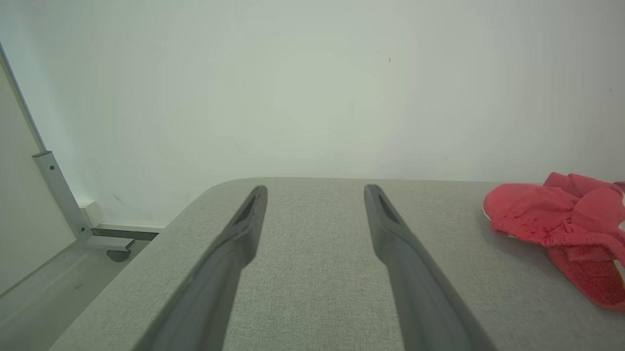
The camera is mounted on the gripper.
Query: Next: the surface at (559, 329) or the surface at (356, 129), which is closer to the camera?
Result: the surface at (559, 329)
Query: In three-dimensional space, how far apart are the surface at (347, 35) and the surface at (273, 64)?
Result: 19.4 centimeters
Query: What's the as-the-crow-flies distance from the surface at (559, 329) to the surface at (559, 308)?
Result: 2.6 centimeters
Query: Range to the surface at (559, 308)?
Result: 22.5 centimeters
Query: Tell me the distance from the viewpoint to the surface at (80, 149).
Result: 75.3 centimeters
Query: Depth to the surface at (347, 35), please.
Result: 55.1 centimeters
